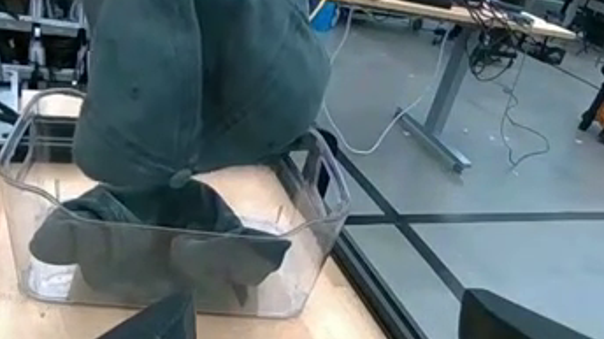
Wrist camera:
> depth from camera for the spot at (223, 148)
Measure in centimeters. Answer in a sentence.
From the viewpoint of this photo, the spot at (223, 148) is 39.2 centimeters away.
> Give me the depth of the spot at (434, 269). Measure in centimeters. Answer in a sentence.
From the viewpoint of this photo, the spot at (434, 269) is 211.3 centimeters away.
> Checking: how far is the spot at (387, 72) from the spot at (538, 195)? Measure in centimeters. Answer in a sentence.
A string stretched from the spot at (387, 72) to the spot at (538, 195) would measure 158.1 centimeters.
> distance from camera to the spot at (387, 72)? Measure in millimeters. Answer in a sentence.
The camera sees the spot at (387, 72) at a depth of 4126 millimeters.
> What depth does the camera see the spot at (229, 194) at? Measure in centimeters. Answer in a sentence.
The camera sees the spot at (229, 194) at a depth of 61.2 centimeters.
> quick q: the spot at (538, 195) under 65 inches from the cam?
No.
